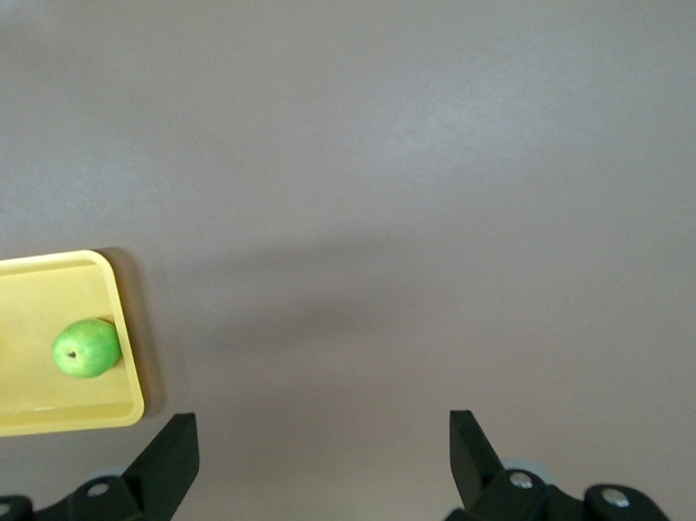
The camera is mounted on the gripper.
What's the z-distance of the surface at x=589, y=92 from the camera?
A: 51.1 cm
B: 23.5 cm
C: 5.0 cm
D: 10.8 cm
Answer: A
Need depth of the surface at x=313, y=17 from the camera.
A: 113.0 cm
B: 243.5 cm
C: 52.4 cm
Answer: C
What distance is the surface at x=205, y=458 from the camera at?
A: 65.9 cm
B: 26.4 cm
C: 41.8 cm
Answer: A
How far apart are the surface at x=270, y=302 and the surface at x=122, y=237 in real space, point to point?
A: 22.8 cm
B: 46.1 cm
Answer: A
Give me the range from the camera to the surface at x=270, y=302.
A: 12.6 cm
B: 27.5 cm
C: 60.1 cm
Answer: C
